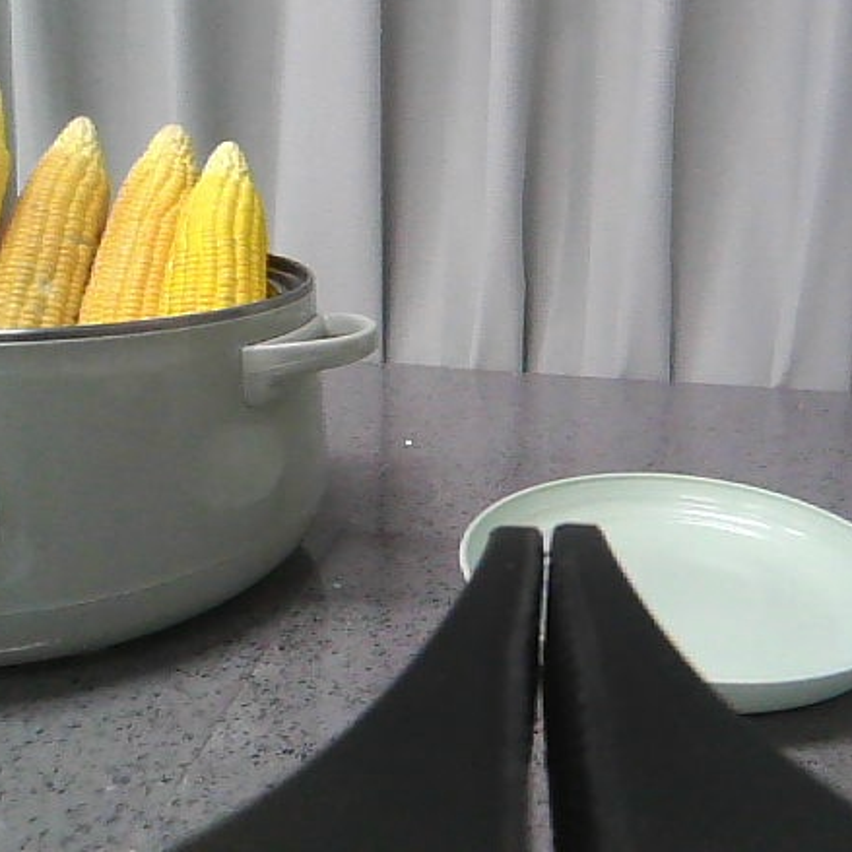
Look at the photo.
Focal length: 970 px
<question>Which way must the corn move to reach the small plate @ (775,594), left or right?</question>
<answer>Right</answer>
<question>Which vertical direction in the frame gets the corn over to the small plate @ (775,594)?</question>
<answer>Down</answer>
